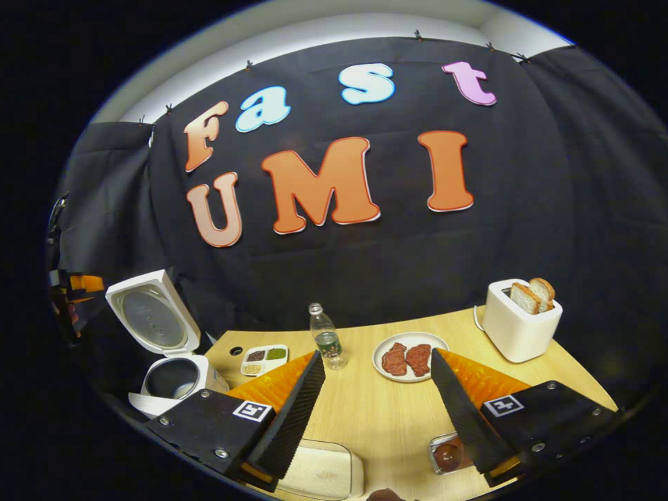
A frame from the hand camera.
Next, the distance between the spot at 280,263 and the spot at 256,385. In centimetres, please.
approximately 73.1 centimeters

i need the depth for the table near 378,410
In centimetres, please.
approximately 35.6 centimeters

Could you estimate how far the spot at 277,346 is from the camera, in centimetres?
approximately 68.1 centimeters

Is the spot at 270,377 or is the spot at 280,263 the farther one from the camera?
the spot at 280,263

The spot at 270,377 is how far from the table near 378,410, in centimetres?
approximately 41.2 centimeters

